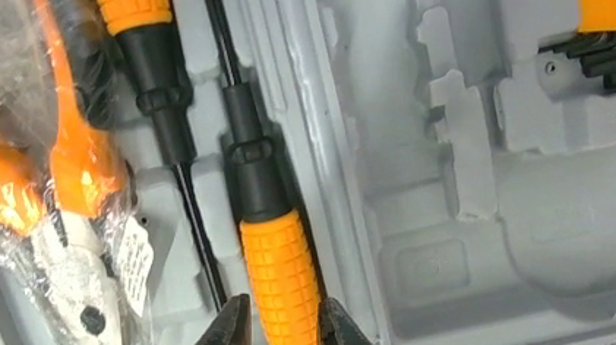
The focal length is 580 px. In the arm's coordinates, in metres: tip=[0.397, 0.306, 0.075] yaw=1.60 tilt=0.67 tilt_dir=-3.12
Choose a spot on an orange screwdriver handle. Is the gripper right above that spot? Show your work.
Orange screwdriver handle: pixel (286, 288)
Going straight down, the gripper lands at: (282, 274)
Error right in the image ≈ 0.001 m
Error up in the image ≈ -0.005 m
Image right, in the arm's axes = (cos(yaw), sin(yaw)) = (cos(1.60), sin(1.60)) = (-0.029, 1.000)
Image up, in the arm's axes = (-sin(yaw), cos(yaw)) = (-1.000, -0.029)
Move = error right × image right + error up × image up = 0.001 × (-0.029, 1.000) + (-0.005) × (-1.000, -0.029) = (0.005, 0.001) m
Goal = tip + move = (0.397, 0.306) + (0.005, 0.001) = (0.402, 0.307) m
Distance to move = √(0.005² + 0.001²) = 0.005 m
Lined up (within 0.02 m)? 0.005 < 0.02, so yes
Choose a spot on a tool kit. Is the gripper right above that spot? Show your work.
Tool kit: pixel (445, 110)
Going straight down, the gripper lands at: (282, 274)
Error right in the image ≈ 0.051 m
Error up in the image ≈ 0.052 m
Image right, in the arm's axes = (cos(yaw), sin(yaw)) = (cos(1.60), sin(1.60)) = (-0.029, 1.000)
Image up, in the arm's axes = (-sin(yaw), cos(yaw)) = (-1.000, -0.029)
Move = error right × image right + error up × image up = 0.051 × (-0.029, 1.000) + 0.052 × (-1.000, -0.029) = (-0.053, 0.049) m
Goal = tip + move = (0.397, 0.306) + (-0.053, 0.049) = (0.344, 0.355) m
Distance to move = √((-0.053)² + 0.049²) = 0.072 m
Lined up (within 0.02 m)? 0.072 ≥ 0.02, so no
